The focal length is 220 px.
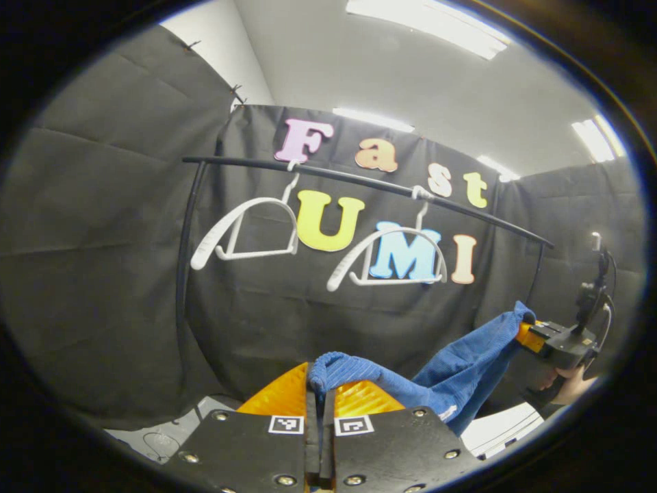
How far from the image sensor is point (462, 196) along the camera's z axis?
3.788 feet

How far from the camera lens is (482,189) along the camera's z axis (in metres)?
1.151

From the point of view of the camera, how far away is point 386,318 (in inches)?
40.24

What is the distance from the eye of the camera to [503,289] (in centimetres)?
96.5

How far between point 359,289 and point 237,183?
0.868 m

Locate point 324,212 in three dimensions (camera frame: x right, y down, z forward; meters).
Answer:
(-0.022, -0.196, 1.098)

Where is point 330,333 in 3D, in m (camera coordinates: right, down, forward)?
(0.016, 0.485, 0.994)

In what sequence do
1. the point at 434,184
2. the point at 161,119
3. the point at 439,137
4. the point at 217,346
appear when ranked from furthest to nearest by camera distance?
the point at 439,137 → the point at 434,184 → the point at 217,346 → the point at 161,119

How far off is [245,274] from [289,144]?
843 millimetres

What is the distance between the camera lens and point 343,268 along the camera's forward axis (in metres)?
0.260

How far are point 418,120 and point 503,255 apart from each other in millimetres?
2396

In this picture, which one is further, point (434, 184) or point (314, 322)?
point (434, 184)

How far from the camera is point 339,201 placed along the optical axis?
3.617ft

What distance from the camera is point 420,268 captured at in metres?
1.097

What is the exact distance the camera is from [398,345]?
1.013m

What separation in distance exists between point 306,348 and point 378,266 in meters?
0.595

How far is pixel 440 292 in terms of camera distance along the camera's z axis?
3.481 feet

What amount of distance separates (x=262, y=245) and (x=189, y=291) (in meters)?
0.471

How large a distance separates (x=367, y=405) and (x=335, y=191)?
1114 millimetres

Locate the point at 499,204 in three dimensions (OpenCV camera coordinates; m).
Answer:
(1.131, -0.316, 1.083)

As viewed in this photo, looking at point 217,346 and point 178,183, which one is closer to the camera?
point 178,183

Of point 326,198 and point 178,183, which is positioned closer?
point 178,183

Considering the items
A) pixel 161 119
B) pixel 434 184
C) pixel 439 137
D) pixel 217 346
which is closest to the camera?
pixel 161 119
